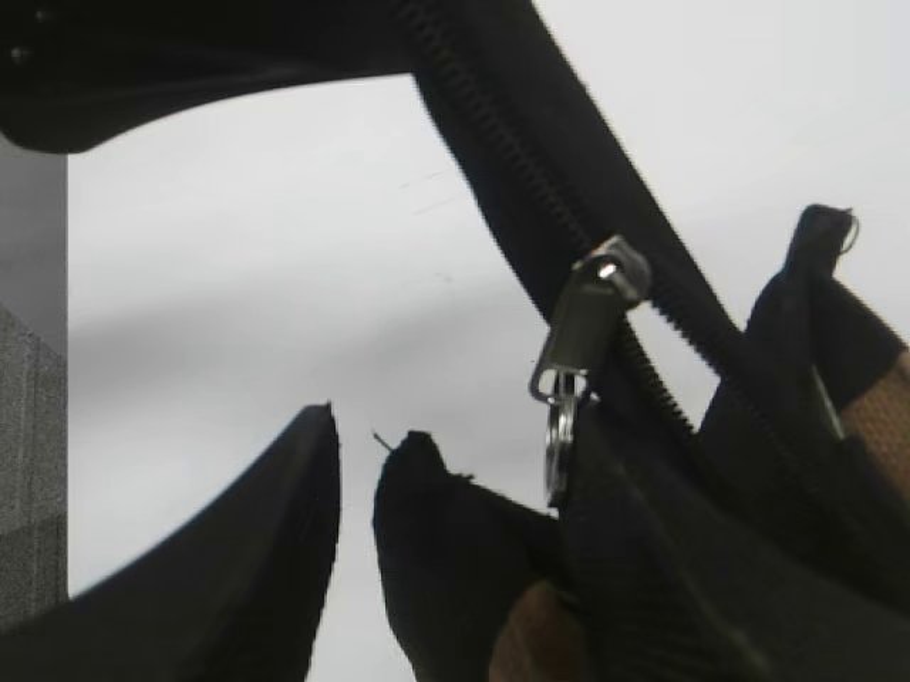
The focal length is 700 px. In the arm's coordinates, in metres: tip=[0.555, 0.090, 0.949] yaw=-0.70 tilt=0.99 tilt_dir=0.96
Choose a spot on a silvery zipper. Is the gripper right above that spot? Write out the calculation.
Silvery zipper: at (583, 314)
Spot straight below the gripper: (451, 461)
Offset right in the picture ≈ 0.023 m
Offset up in the picture ≈ 0.009 m
Picture right, in the arm's axes = (cos(yaw), sin(yaw)) = (cos(-0.70), sin(-0.70)) = (0.765, -0.644)
Picture up, in the arm's axes = (-sin(yaw), cos(yaw)) = (0.644, 0.765)
Move = offset right * picture right + offset up * picture up = 0.023 * (0.765, -0.644) + 0.009 * (0.644, 0.765) = (0.023, -0.008) m
Target = tip + move = (0.555, 0.090) + (0.023, -0.008) = (0.578, 0.082) m
Distance to move = sqrt(0.023^2 + (-0.008)^2) = 0.024 m
Lined up (within 0.02 m)? 0.024 >= 0.02, so no
